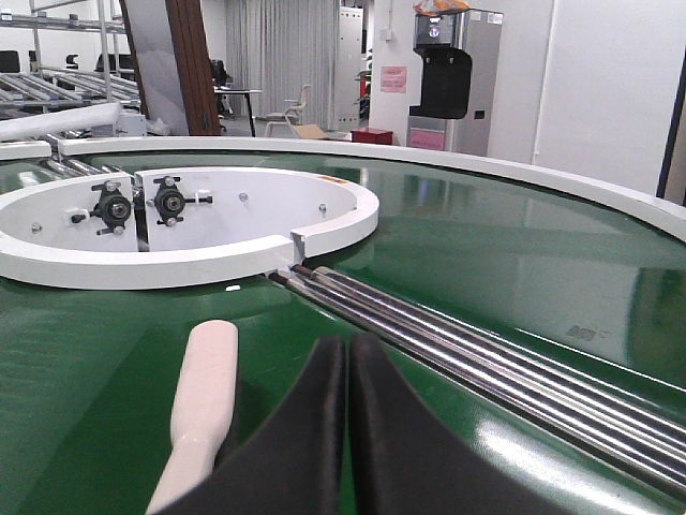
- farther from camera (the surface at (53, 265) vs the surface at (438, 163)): The surface at (438, 163)
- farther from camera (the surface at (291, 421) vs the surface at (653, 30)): The surface at (653, 30)
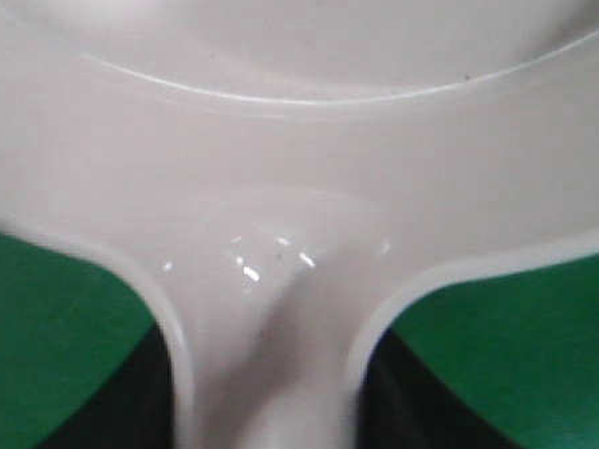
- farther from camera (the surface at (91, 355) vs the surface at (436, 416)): The surface at (91, 355)
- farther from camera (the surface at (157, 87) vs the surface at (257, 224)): The surface at (157, 87)
